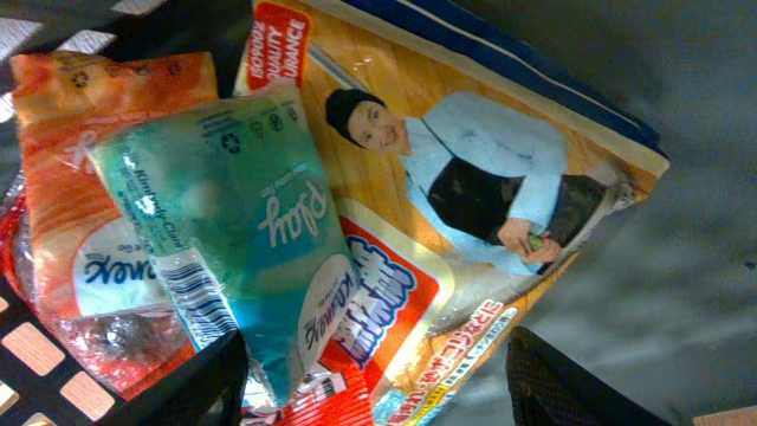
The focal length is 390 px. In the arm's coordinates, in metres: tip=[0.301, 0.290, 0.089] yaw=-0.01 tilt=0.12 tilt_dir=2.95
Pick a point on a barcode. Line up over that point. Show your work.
Barcode: at (193, 285)
Going straight down, the gripper lands at: (387, 280)
Error right in the image ≈ -0.040 m
Error up in the image ≈ 0.020 m
Image right, in the arm's axes = (cos(yaw), sin(yaw)) = (cos(-0.01), sin(-0.01)) = (1.000, -0.010)
Image up, in the arm's axes = (-sin(yaw), cos(yaw)) = (0.010, 1.000)
Move = error right × image right + error up × image up = -0.040 × (1.000, -0.010) + 0.020 × (0.010, 1.000) = (-0.040, 0.020) m
Goal = tip + move = (0.301, 0.290) + (-0.040, 0.020) = (0.261, 0.310) m
Length of the move = √((-0.040)² + 0.020²) = 0.045 m
Lined up before moving (within 0.02 m)? 0.045 ≥ 0.02, so no
